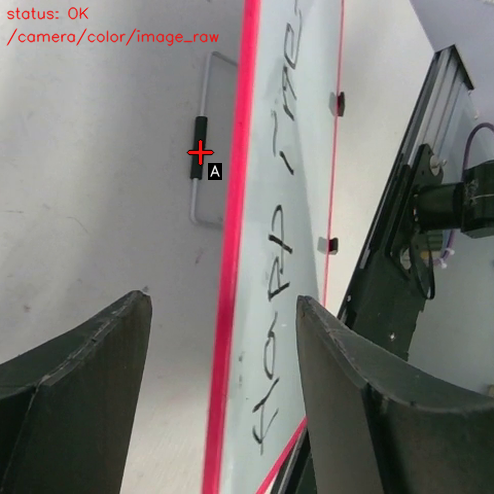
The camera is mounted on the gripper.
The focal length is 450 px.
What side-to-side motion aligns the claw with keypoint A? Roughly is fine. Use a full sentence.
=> Compared with the fingertips, keypoint A sits off to the side by 27 mm to the left.
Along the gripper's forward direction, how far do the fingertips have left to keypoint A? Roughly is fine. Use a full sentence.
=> Only counting the approach direction, keypoint A is forward of the fingertip plane by 219 mm.
